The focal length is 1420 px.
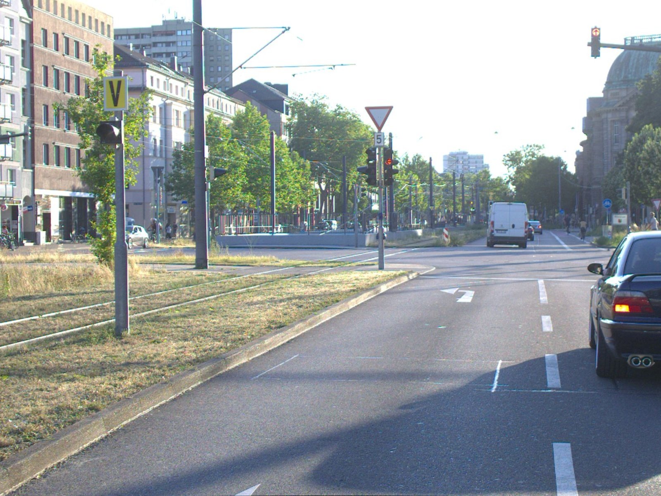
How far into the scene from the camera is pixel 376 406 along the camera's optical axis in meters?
11.3

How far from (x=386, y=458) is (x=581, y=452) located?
4.44ft

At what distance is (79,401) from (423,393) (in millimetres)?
3073

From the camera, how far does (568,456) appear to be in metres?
9.20

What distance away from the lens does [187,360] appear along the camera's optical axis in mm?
13997

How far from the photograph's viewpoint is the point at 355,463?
8852mm

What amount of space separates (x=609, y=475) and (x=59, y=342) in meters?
9.97

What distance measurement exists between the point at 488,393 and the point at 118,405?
342cm

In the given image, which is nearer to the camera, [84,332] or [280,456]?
[280,456]

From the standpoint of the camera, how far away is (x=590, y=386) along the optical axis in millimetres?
13053

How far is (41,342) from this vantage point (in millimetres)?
17001

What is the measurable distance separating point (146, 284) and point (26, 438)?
22613 millimetres

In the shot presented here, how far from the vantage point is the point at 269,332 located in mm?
16923

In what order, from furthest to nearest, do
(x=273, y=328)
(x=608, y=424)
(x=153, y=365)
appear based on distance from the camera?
(x=273, y=328) > (x=153, y=365) > (x=608, y=424)

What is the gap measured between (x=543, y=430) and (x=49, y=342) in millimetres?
8328

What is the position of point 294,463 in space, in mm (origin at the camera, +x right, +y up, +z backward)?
(-221, -1324, -8757)

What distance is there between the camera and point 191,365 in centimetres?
1340

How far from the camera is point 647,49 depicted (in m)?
38.7

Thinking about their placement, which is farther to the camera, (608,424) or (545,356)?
(545,356)

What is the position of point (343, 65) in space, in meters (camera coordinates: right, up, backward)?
(0.39, 5.18, -40.59)

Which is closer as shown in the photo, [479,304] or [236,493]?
[236,493]

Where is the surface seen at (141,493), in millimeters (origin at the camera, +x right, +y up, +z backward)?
(-1044, -1352, -7836)

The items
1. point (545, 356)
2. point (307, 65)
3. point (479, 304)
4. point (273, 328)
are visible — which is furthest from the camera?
point (307, 65)
